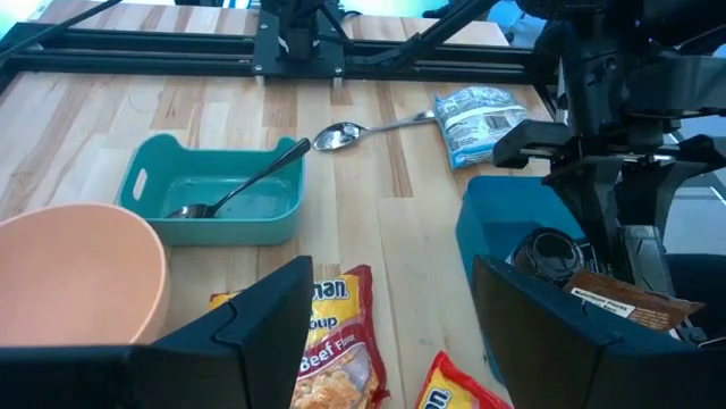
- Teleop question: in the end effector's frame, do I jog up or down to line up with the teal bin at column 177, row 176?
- It's down.
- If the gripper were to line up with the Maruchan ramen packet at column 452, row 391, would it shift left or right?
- The answer is right.
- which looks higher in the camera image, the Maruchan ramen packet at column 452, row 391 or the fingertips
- In the camera image, the fingertips appear higher than the Maruchan ramen packet at column 452, row 391.
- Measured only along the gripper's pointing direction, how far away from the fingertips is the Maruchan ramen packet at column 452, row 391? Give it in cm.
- 11.2 cm forward.
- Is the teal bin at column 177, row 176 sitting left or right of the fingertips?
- The answer is left.
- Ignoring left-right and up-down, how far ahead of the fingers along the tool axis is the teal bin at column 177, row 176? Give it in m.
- Close to 0.275 m.
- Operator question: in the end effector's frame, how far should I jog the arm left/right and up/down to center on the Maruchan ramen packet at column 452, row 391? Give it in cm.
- It's 5.4 cm right and 16.4 cm down.
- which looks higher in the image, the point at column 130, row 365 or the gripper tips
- The gripper tips are higher in the image.
